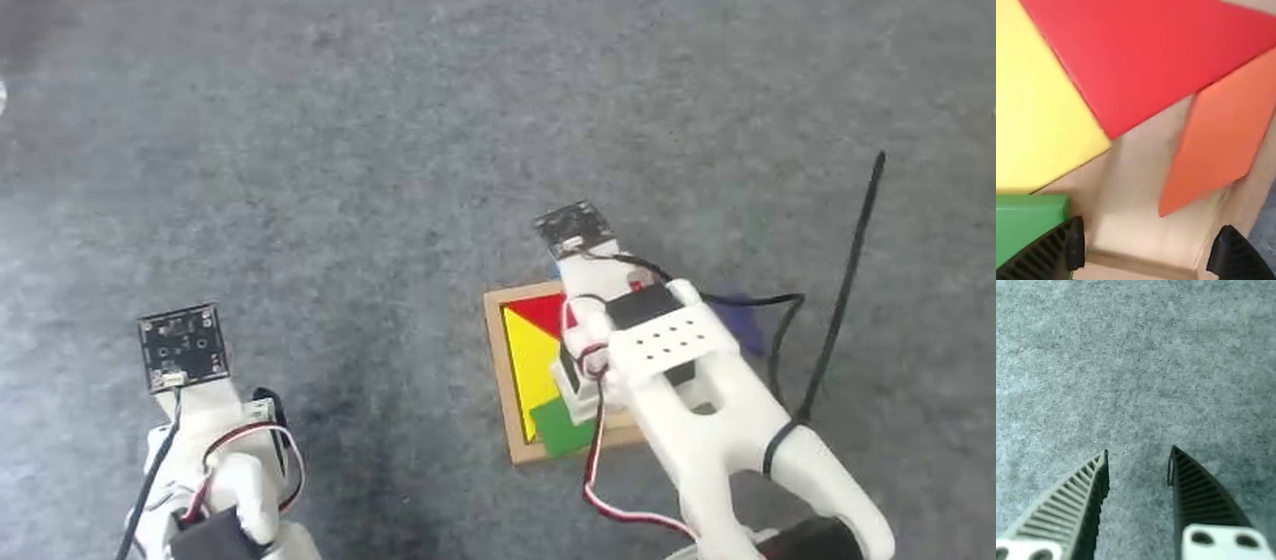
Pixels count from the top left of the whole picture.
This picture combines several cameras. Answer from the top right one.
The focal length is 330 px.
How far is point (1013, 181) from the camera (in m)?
0.124
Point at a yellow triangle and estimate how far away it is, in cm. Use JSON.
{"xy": [1027, 124], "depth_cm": 11.5}
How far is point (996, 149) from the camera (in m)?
0.119
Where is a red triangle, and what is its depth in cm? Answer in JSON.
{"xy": [1147, 51], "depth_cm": 10.4}
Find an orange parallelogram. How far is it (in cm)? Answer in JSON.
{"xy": [1228, 124], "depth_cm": 11.2}
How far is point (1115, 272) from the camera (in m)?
0.135
